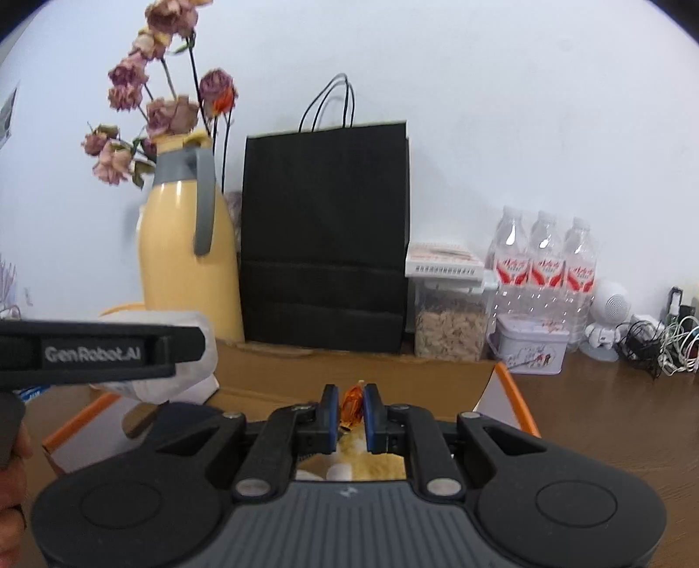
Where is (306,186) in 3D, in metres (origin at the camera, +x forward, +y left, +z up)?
(0.436, 0.062, 0.183)

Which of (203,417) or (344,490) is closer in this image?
(344,490)

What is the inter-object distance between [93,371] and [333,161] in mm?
405

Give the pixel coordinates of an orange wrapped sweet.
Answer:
[352,400]

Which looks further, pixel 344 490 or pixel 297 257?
pixel 297 257

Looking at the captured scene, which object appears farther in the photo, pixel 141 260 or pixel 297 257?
pixel 297 257

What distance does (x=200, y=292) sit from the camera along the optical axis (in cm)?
36.6

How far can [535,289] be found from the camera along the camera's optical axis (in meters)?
0.447

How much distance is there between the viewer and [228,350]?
338 millimetres

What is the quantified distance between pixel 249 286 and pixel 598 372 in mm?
570

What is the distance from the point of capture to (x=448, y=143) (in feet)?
1.510

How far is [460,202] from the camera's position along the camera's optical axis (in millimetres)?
489

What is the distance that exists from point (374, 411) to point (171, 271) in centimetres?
34.4

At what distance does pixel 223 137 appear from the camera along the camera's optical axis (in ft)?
1.687

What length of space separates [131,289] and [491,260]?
833 mm

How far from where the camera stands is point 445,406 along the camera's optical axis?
30.8 centimetres

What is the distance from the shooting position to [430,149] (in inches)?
18.55

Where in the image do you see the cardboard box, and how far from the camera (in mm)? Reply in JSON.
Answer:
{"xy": [350, 372], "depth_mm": 316}

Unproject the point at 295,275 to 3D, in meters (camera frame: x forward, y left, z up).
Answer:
(0.472, 0.080, 0.058)
